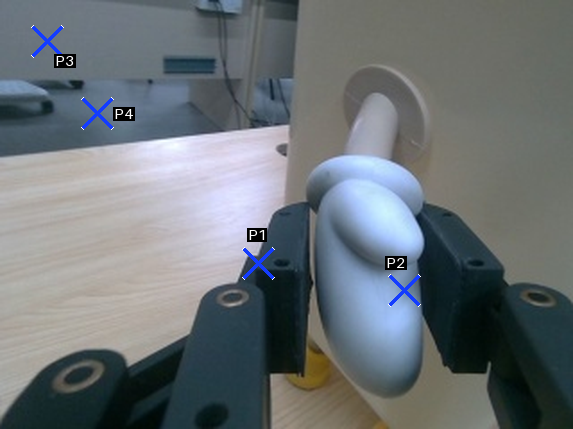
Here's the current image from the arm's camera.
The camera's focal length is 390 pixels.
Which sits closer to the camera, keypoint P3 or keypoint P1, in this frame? keypoint P1
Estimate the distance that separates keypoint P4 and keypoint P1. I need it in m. approx. 2.114 meters
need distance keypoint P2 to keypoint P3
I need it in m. approx. 1.554 meters
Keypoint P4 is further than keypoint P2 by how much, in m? approx. 1.852 meters
